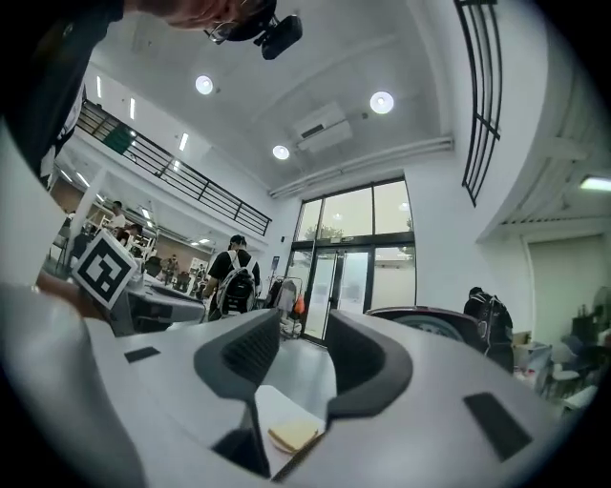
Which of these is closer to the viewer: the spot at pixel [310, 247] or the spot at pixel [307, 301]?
the spot at pixel [307, 301]

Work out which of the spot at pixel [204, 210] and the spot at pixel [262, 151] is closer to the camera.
the spot at pixel [204, 210]

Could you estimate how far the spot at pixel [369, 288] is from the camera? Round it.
about 290 centimetres

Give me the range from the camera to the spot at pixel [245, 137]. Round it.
about 396 centimetres

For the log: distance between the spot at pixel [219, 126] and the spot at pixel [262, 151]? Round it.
about 169 centimetres

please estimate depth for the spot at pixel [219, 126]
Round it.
about 349 centimetres

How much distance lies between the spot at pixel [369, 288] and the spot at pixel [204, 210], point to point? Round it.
about 467 centimetres

